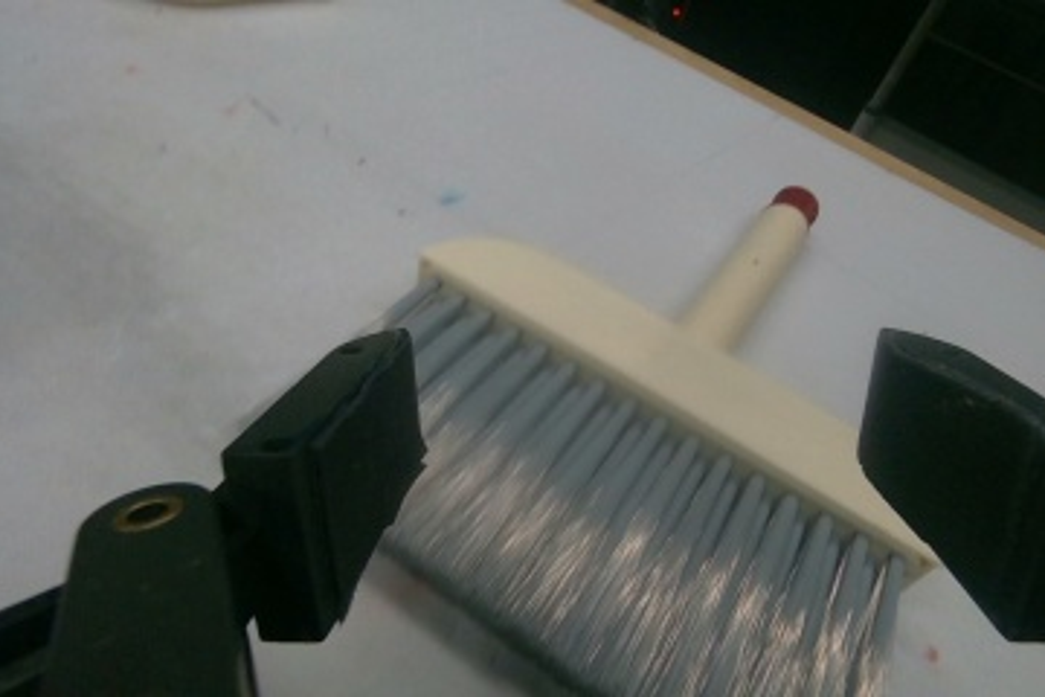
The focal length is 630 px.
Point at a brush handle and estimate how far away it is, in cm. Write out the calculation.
Pixel: (721, 312)
Endpoints: (731, 250), (776, 283)
Size in the image = √((776 - 731)² + (283 - 250)²) = 56 px
Physical size ≈ 2.1 cm
Distance from the camera = focal length · physical size / size in the image = 630 · 2.1 / 56 = 23.6 cm
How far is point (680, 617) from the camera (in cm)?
13.8
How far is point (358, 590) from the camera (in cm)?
13.4
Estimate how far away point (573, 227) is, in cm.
25.6
